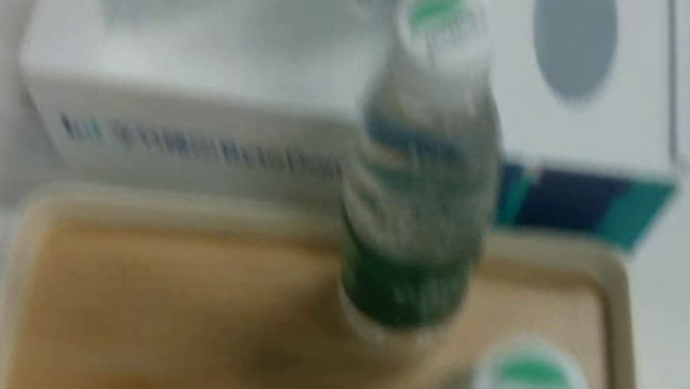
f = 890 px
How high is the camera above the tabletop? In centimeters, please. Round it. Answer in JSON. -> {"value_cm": 41}
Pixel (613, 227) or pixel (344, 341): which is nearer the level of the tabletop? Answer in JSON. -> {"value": "pixel (344, 341)"}
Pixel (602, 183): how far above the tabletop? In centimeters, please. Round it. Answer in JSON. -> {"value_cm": 6}
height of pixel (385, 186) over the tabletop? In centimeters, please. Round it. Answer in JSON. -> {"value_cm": 13}
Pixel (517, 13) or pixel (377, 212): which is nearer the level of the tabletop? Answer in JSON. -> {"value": "pixel (517, 13)"}
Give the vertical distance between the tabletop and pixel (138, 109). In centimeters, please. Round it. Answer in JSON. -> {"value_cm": 6}
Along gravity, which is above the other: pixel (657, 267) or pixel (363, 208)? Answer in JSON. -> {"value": "pixel (363, 208)"}
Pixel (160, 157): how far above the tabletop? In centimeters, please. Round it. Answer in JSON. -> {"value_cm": 2}
